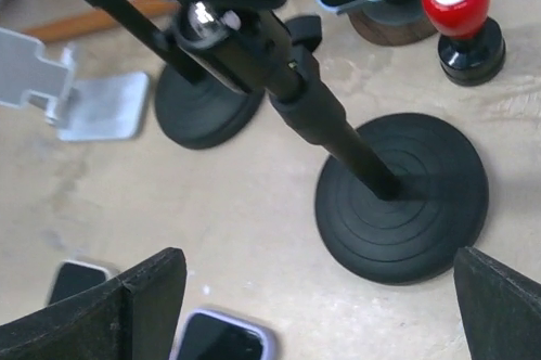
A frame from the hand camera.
### To remove the part of the stand seen at (402, 180) from the shot by discarding one half, right or left, which half goes?
Right

### Should a planner that only sees the left half of the picture be able to grasp the stand seen at (402, 180)?
No

